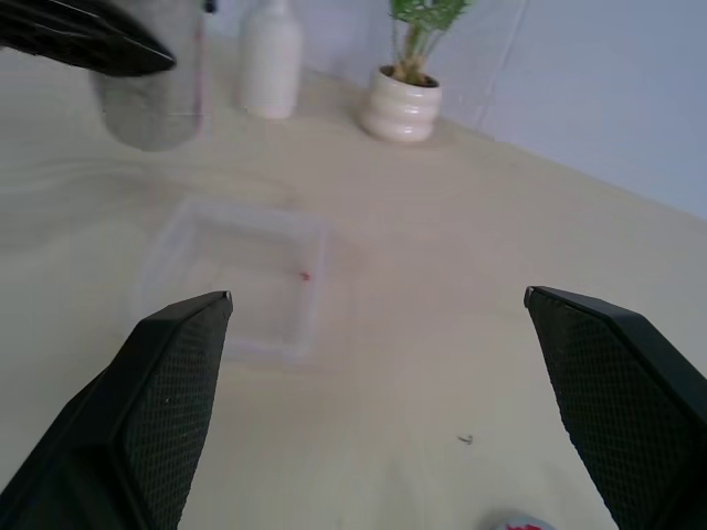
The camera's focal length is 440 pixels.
distance from camera to the spot at pixel (479, 442)? Answer in cm. Round it. Return JSON. Answer: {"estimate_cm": 24}
I wonder if the spot at pixel (249, 99) is further away from the camera than the spot at pixel (498, 116). Return JSON. Answer: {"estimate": false}
Find out if the spot at pixel (178, 40) is farther than 12 centimeters from the camera
Return JSON. Answer: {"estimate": true}
Range to the spot at pixel (273, 76)? Answer in cm. Round it. Return JSON. Answer: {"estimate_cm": 52}
Give me the depth of the spot at pixel (381, 498). Answer in cm. Round it. Return JSON. Answer: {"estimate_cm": 21}
what is distance of the spot at pixel (591, 435) to the camera
Answer in cm. Round it. Return JSON. Answer: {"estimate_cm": 8}
Measure the straight-line distance from the spot at pixel (249, 99) to the spot at pixel (178, 40). Answer in cm. Round it. Return JSON. Answer: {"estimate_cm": 36}
